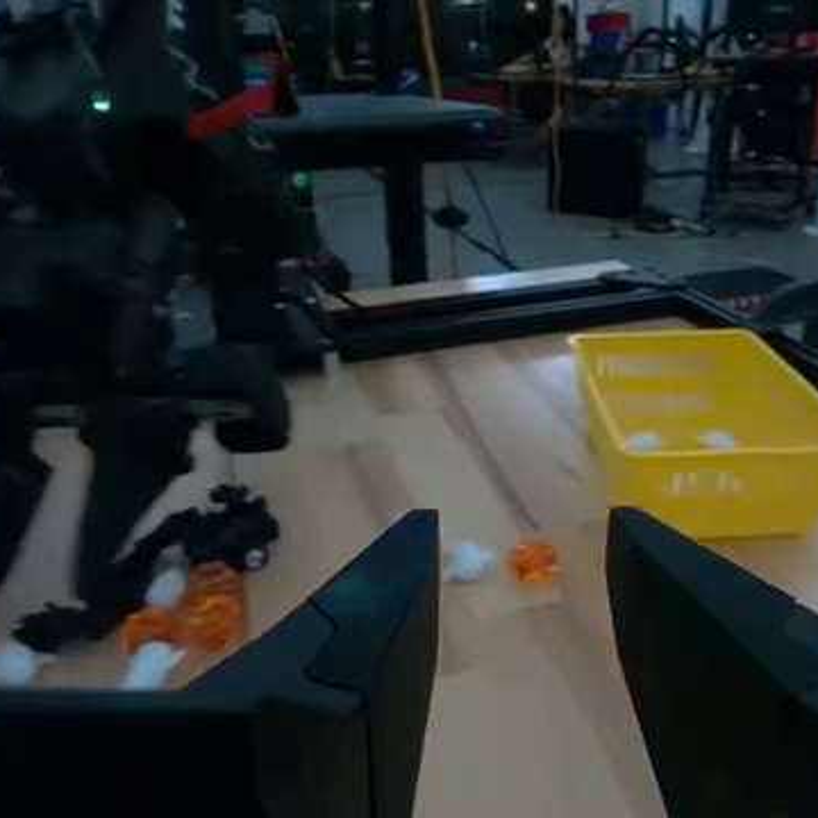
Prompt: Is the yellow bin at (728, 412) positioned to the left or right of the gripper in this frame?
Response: It's right for the yellow bin at (728, 412).

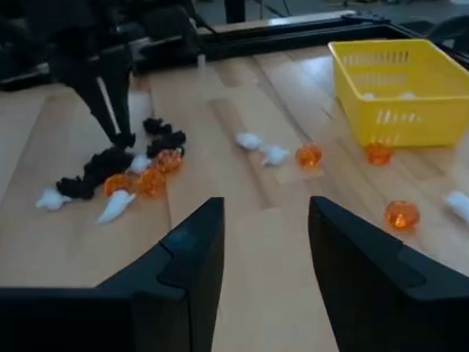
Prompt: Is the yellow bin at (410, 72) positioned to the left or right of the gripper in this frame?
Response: It's right for the yellow bin at (410, 72).

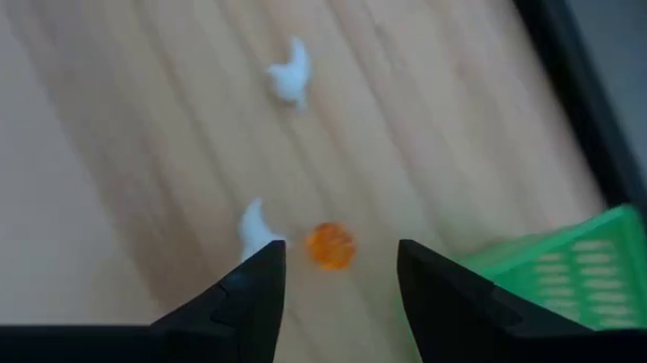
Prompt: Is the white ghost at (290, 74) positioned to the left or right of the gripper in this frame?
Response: It's left for the white ghost at (290, 74).

